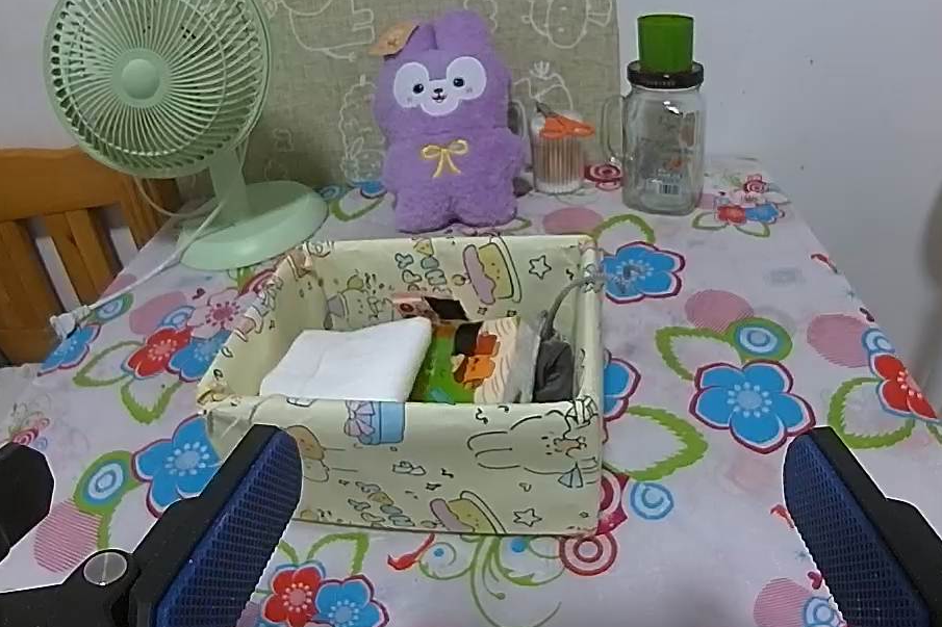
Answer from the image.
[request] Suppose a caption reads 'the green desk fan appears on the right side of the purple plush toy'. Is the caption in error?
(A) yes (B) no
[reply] A
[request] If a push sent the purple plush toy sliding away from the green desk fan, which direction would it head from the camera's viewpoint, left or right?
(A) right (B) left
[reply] A
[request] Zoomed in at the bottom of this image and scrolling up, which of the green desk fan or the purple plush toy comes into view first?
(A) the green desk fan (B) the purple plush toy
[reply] B
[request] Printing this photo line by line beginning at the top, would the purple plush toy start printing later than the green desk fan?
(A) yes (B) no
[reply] A
